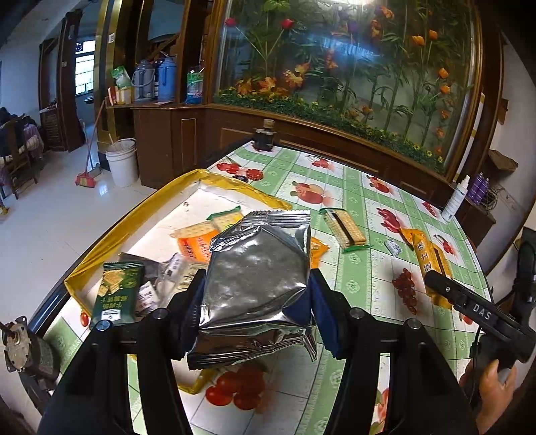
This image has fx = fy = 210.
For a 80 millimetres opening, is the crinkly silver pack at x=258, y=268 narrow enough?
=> Yes
